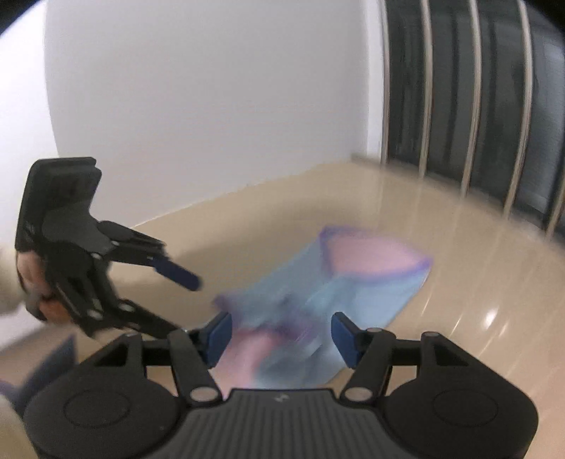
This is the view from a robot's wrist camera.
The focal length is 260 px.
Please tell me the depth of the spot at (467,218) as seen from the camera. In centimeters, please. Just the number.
48.1

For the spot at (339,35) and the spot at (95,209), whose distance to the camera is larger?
spot at (339,35)

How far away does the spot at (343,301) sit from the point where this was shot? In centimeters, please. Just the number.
30.9

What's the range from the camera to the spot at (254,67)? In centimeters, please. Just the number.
51.0

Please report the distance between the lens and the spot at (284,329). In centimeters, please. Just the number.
27.8

